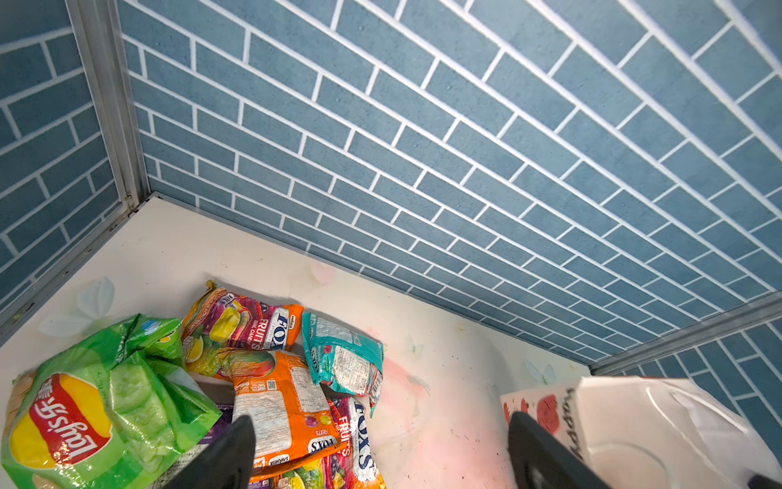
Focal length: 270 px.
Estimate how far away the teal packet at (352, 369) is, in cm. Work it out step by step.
Actual size ≈ 12.6 cm
Edges: (305, 350), (382, 381)
Size in the image = √((382 − 305)² + (381 − 350)²) = 83 px
Depth = focal length × actual size / size in the image = 270 × 12.6 / 83 = 41.0 cm
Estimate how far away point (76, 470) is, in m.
0.240
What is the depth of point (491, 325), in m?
0.714
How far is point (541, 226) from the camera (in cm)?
48.2
